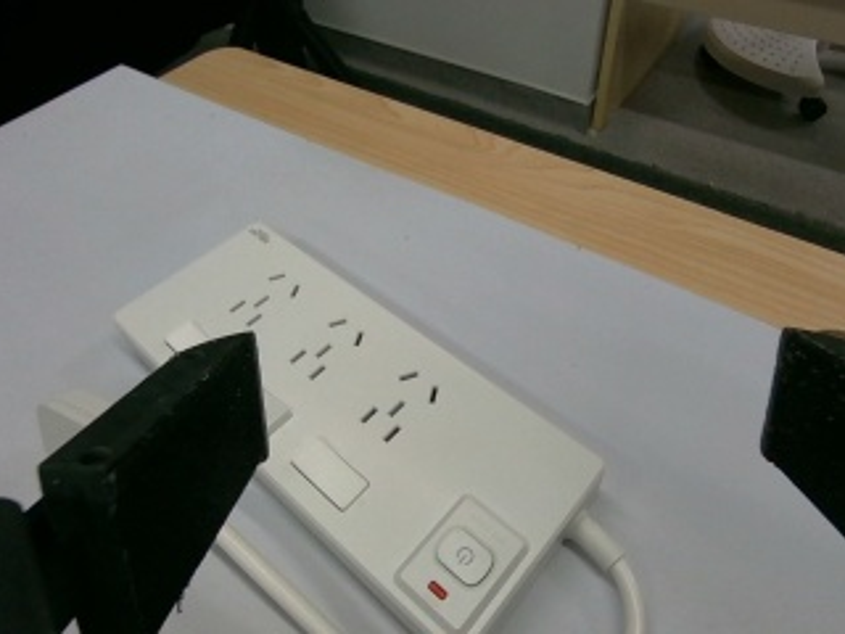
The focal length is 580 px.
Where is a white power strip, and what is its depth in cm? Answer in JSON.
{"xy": [434, 482], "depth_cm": 20.8}
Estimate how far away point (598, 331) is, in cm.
28.2
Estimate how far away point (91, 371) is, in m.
0.272
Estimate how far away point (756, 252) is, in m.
0.344
